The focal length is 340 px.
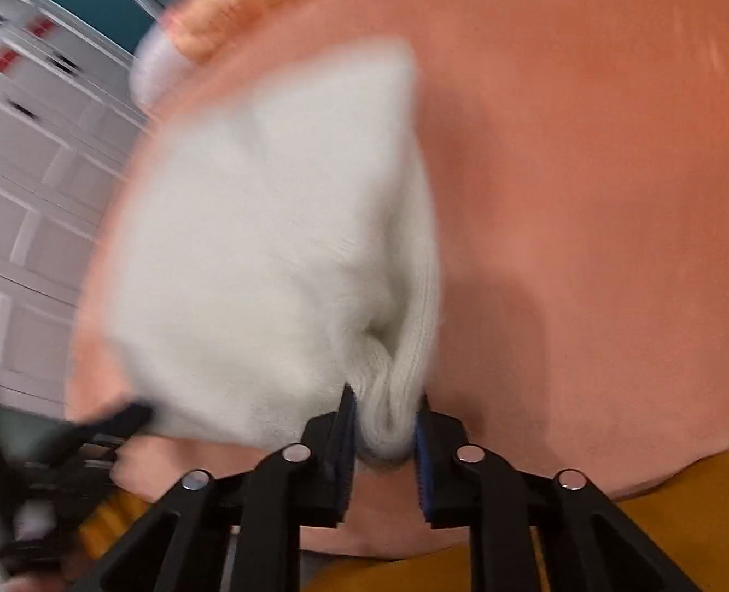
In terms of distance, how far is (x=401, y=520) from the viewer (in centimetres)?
13.3

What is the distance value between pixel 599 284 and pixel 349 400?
0.355 feet

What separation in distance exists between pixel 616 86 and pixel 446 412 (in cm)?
21.5

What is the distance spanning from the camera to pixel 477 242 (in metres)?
0.152

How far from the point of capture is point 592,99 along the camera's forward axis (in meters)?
0.141

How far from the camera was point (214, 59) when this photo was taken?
2.619 ft

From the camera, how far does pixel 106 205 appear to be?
1251 mm

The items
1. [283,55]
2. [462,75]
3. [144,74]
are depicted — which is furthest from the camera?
[144,74]

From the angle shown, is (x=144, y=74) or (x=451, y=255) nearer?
(x=451, y=255)

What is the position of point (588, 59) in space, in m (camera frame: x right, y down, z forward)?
(0.150, -0.165, 0.151)

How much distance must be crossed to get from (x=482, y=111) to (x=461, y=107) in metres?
0.016

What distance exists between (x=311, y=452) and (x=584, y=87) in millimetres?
235

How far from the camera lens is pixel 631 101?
0.413 ft

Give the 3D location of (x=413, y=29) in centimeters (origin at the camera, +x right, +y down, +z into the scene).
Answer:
(4.7, -28.1, 27.2)

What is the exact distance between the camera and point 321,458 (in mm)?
76

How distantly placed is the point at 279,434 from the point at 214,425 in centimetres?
4.7

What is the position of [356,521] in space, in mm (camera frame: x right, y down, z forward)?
(-6, 114, 144)

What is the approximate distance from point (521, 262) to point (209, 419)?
17.8cm

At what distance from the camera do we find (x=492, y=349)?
131 mm

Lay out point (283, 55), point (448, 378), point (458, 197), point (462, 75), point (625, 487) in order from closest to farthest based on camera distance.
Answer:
point (625, 487) → point (448, 378) → point (458, 197) → point (462, 75) → point (283, 55)

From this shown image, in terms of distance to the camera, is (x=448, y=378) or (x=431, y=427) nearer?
(x=431, y=427)

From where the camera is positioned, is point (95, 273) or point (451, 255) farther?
point (95, 273)

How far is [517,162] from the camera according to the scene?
0.155 m
